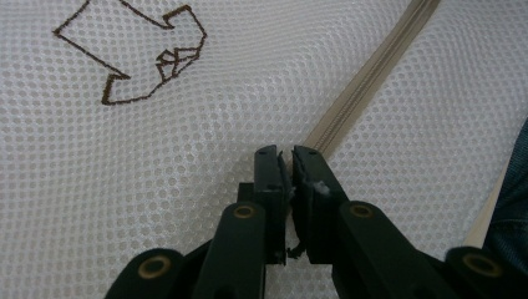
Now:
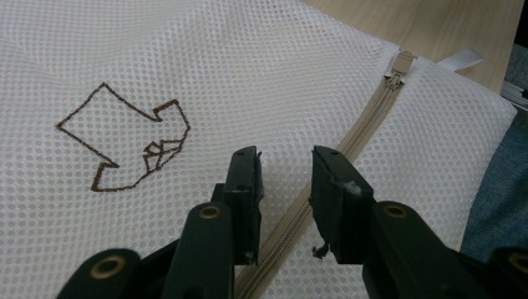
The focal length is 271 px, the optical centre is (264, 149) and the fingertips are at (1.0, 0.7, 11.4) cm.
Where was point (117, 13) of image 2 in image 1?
out of view
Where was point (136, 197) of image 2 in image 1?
[153, 106]
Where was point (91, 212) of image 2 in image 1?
[104, 125]
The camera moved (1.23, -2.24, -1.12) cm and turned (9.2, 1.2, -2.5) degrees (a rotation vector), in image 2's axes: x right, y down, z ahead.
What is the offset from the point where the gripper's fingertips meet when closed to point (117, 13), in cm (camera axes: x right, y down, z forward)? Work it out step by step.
Same point in image 1: out of view, so can't triangulate
Depth by eye ≈ 18.3 cm
Right of the camera = (x - centre x) × depth / focal length = (117 - 264) × 18.3 / 271 = -9.9 cm
Down from the camera = (y - centre y) × depth / focal length = (13 - 149) × 18.3 / 271 = -9.2 cm
From the fingertips = (right, down, depth) - fingertips = (-9.9, -9.2, 18.3) - (1.0, 0.7, 11.4) = (-10.9, -9.9, 6.9) cm
Between the fingers? no
